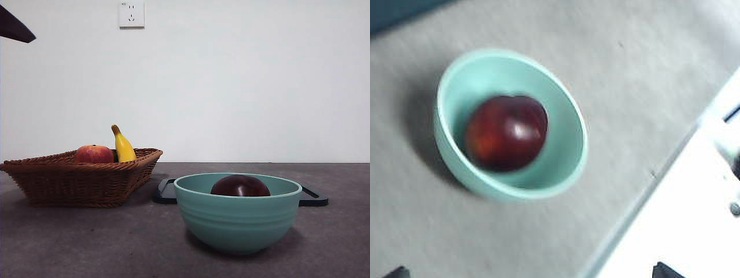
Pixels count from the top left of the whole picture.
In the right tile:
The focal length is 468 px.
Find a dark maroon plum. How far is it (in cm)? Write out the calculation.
Pixel: (505, 132)
Edges: (464, 133), (546, 133)
Size in the image = 546 - 464 = 82 px
True size ≈ 6.1 cm
Depth = focal length * true size / size in the image = 468 * 6.1 / 82 = 34.8 cm
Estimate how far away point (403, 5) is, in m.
0.40
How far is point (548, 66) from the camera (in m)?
0.46
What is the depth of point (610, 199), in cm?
42.9
